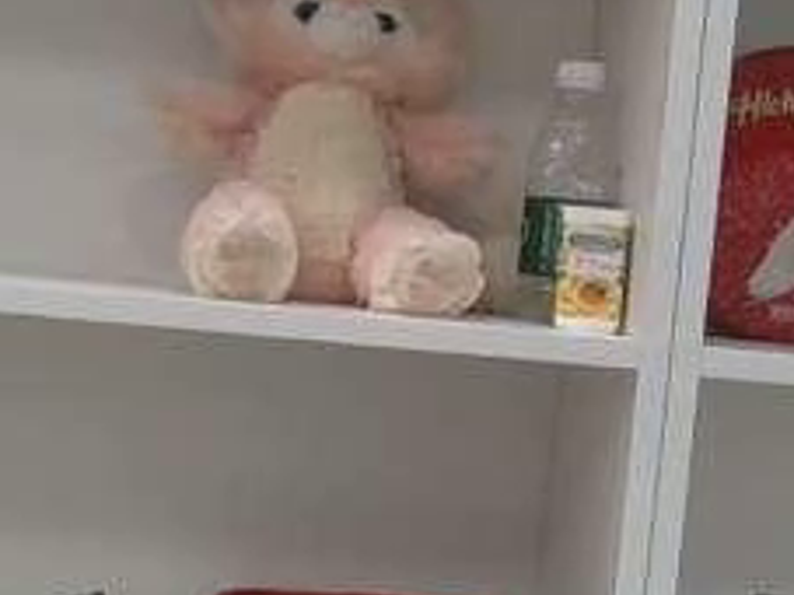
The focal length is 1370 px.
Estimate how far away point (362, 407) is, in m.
1.07
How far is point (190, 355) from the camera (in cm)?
105.4
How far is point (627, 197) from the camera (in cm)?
90.7
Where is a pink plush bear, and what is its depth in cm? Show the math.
Pixel: (348, 50)
Edges: (165, 106), (486, 131)
Apparent size = √((486 - 165)² + (131 - 106)²) = 322 px
Real size ≈ 22.3 cm
Distance from the camera = focal length · real size / apparent size = 1370 · 22.3 / 322 = 94.9 cm
